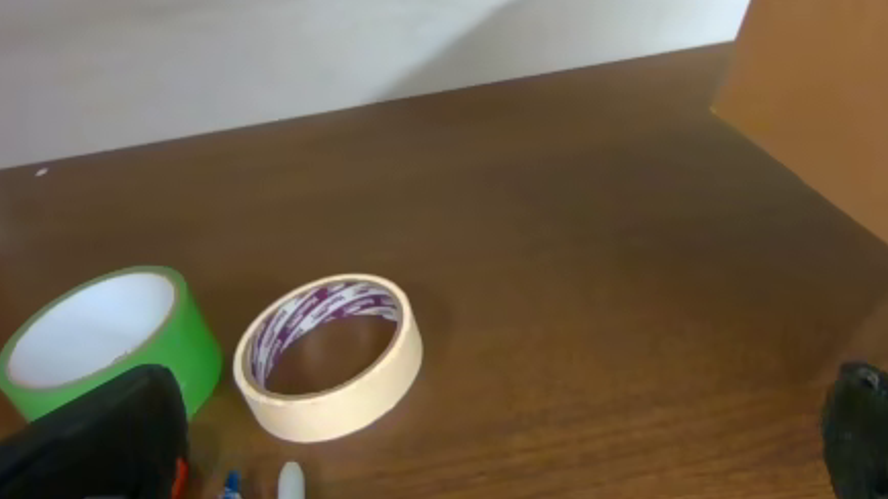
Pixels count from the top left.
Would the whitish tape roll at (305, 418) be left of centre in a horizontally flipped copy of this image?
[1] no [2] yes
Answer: 1
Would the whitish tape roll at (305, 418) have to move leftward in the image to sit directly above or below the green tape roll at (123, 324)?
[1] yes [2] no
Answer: 1
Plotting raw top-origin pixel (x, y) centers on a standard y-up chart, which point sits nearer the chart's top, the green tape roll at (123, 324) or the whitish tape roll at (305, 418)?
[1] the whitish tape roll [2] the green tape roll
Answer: 1
